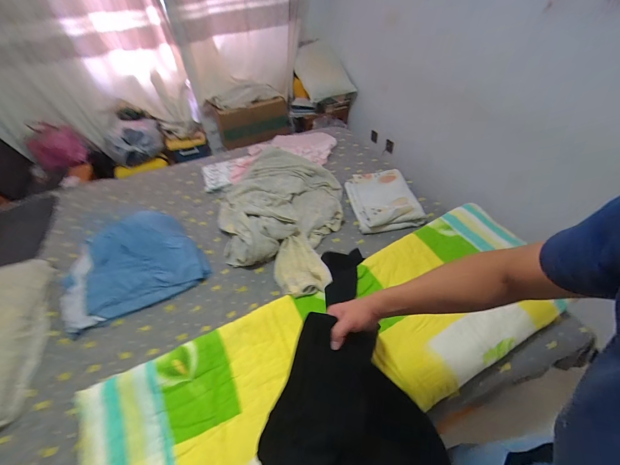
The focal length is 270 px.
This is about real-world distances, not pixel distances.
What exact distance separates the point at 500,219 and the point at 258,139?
7.036ft

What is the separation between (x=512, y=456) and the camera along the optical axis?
0.55 m

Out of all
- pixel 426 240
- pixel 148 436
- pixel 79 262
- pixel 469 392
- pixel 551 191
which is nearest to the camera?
pixel 148 436

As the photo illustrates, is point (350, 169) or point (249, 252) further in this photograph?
point (350, 169)

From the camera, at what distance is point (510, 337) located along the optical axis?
2.691 ft

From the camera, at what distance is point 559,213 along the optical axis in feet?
5.46

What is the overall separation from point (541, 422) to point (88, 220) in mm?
2392

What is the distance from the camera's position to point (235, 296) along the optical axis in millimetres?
1113

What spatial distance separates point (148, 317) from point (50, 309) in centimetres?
45.9

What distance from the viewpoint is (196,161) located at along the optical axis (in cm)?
205.8

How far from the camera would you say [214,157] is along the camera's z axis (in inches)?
81.83

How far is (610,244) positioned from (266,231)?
3.473ft

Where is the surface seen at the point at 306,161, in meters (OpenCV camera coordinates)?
(-0.027, -0.465, 1.774)

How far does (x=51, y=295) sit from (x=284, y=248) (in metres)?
1.07

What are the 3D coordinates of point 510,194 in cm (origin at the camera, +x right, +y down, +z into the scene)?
(122.1, -23.4, 166.0)

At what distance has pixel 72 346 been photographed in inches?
39.82

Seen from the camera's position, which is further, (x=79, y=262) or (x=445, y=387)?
(x=79, y=262)

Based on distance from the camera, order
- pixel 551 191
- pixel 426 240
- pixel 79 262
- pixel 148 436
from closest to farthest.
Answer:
pixel 148 436 → pixel 426 240 → pixel 79 262 → pixel 551 191

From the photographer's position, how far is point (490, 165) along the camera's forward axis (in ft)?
5.17

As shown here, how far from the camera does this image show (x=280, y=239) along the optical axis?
1.22 m

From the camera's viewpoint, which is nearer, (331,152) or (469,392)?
(469,392)

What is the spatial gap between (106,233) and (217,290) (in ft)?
2.16

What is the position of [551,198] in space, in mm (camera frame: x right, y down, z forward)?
(1449, -206, 1634)
